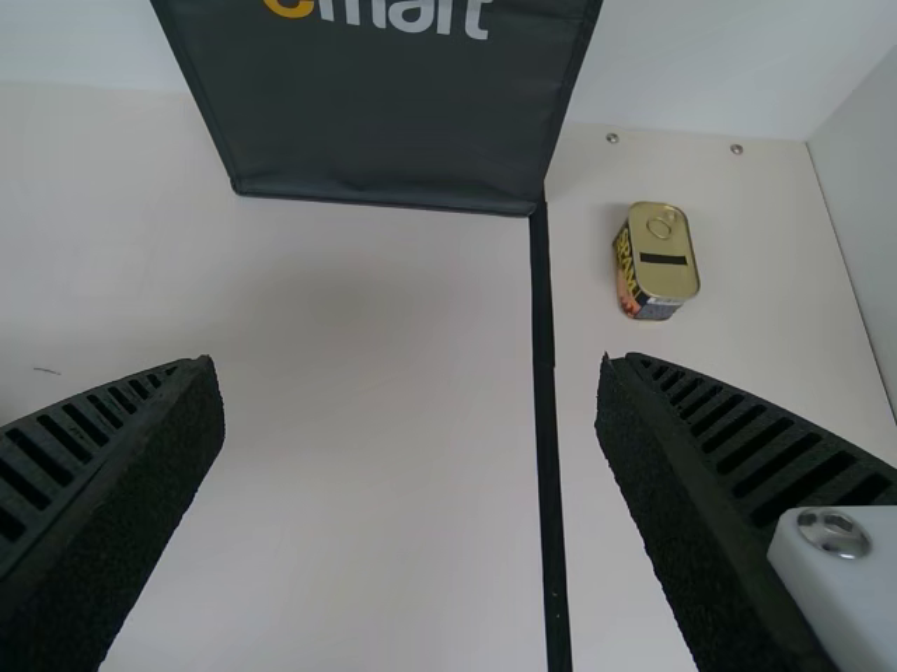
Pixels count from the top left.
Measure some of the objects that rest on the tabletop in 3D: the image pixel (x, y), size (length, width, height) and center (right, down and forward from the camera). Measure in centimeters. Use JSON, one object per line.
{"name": "gold rectangular tin can", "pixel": [656, 268], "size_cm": [10.0, 6.3, 4.7], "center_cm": [18.0, -6.3, 49.5]}

